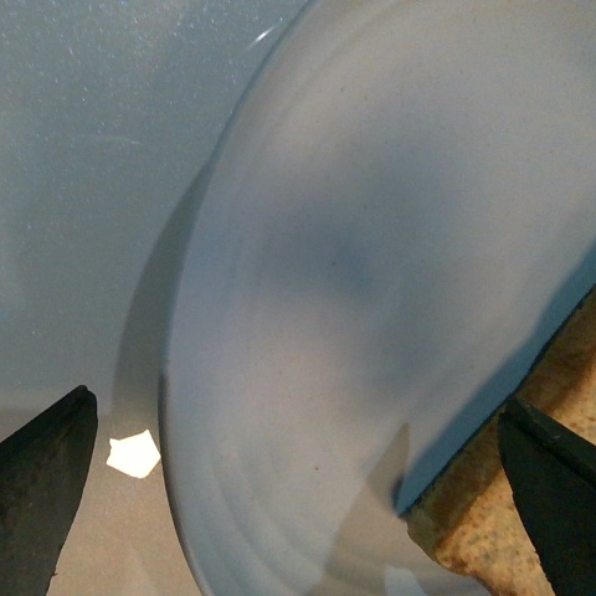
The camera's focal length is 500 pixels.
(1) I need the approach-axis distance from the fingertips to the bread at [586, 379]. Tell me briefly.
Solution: About 2 cm.
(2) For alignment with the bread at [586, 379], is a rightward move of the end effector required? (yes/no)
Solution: yes
